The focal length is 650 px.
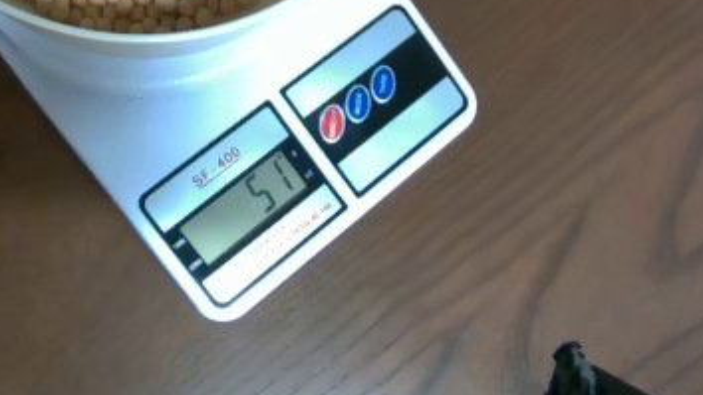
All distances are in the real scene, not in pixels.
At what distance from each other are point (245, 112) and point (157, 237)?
0.06 metres

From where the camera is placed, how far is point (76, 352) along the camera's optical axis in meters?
0.24

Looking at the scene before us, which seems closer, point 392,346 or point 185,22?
point 185,22

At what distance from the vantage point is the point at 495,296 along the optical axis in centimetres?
30.1

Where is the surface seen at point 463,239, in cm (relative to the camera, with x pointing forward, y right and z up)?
(30.0, 4.8, -1.8)

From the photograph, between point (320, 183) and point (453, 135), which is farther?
point (453, 135)

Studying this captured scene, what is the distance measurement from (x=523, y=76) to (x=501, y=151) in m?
0.04

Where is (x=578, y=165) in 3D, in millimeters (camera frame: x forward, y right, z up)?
(322, 104, 15)

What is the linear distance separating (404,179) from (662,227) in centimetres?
12.8

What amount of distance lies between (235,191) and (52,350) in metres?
0.10

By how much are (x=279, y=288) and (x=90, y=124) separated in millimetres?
103

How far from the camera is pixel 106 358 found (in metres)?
0.25

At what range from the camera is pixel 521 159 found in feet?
1.03

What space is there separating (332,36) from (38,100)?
122 mm

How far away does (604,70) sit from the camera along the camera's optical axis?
1.092 ft

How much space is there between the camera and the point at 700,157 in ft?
1.12

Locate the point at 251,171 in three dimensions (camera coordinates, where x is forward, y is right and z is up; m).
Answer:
(0.257, -0.041, 0.010)

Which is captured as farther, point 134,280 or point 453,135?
point 453,135

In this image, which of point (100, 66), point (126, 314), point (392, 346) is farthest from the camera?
point (392, 346)

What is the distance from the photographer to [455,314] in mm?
294

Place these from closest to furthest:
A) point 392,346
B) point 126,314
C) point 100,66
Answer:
point 100,66
point 126,314
point 392,346

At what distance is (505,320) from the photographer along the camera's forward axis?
301mm

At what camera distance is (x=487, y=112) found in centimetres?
31.2
